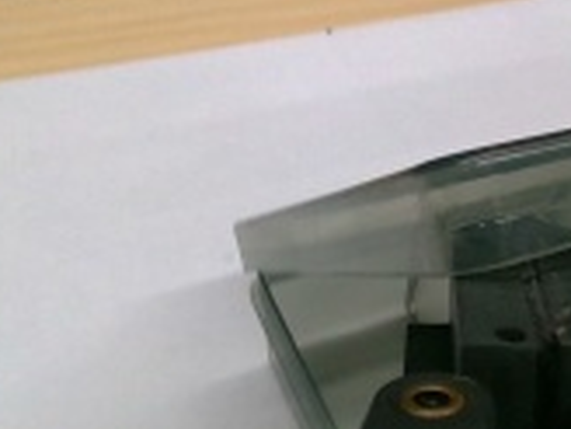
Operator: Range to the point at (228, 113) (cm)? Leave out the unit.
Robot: 30.7
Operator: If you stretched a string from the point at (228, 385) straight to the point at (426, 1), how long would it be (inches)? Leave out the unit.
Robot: 10.3
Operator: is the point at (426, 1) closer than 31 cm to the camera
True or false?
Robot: false
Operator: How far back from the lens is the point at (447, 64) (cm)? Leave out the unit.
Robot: 33.1
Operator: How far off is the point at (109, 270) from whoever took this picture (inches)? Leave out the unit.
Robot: 10.0
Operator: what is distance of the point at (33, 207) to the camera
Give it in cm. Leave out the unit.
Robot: 27.2
